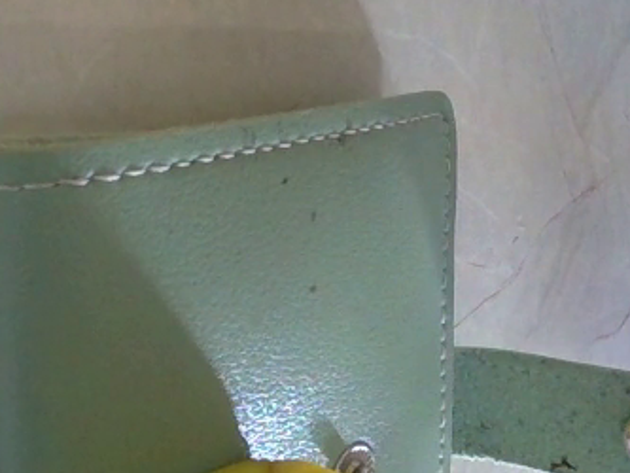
The real-world distance between pixel (367, 407) and the wallet located at (222, 313) is approximately three centimetres.
The real-world distance between pixel (551, 27) and pixel (173, 322) is approximately eleven centimetres.
The real-world distance between pixel (40, 65) and pixel (543, 341) is approximately fourteen centimetres.
The real-world distance between pixel (398, 439) and pixel (237, 405) is approximately four centimetres.
The camera sees pixel (237, 405) at a depth of nine centimetres.
